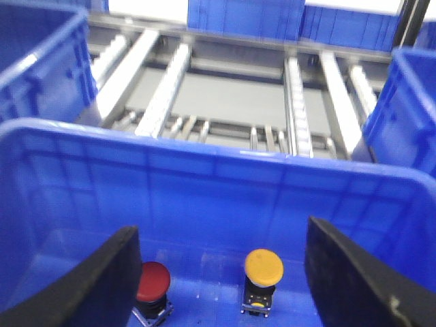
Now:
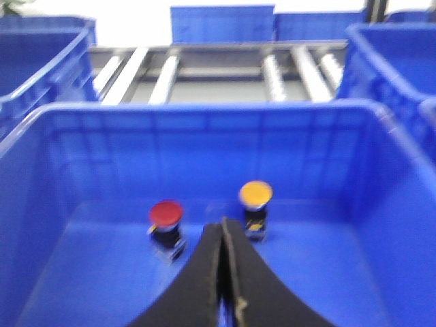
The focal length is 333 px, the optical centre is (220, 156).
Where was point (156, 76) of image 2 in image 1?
[165, 64]
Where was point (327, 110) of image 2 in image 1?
[368, 176]
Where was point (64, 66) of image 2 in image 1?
[53, 57]
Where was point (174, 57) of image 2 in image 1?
[187, 46]
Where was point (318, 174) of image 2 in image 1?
hidden
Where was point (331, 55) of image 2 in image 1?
[361, 68]
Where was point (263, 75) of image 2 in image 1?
[285, 80]
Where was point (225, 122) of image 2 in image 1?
[237, 172]
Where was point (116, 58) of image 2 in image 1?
[123, 38]
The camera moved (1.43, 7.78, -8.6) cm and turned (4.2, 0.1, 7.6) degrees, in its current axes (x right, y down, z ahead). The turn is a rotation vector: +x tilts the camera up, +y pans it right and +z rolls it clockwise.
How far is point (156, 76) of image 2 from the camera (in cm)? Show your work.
In image 1: (165, 64)
Lens distortion: small
Without the rotation = (165, 64) rotated by (-4.2, -0.1, -7.6) degrees = (155, 98)
Disparity in y = 98 - 76 = 22 px
Pixels from centre = 98 - 156 = -58 px
Depth = (focal length × move down - pixels from centre × move ahead) / disparity = (333 × 7.78 - (-58) × (-8.6)) / 22 = (2590.74 - 498.8) / 22 = 2091.94 / 22 = 95.1 cm
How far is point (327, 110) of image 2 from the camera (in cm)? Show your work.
In image 1: (368, 176)
Lens distortion: small
Without the rotation = (368, 176) rotated by (-4.2, -0.1, -7.6) degrees = (371, 181)
Disparity in y = 181 - 110 = 71 px
Pixels from centre = 181 - 156 = 25 px
Depth = (focal length × move down - pixels from centre × move ahead) / disparity = (333 × 7.78 - 25 × (-8.6)) / 71 = (2590.74 - (-215)) / 71 = 2805.74 / 71 = 39.5 cm
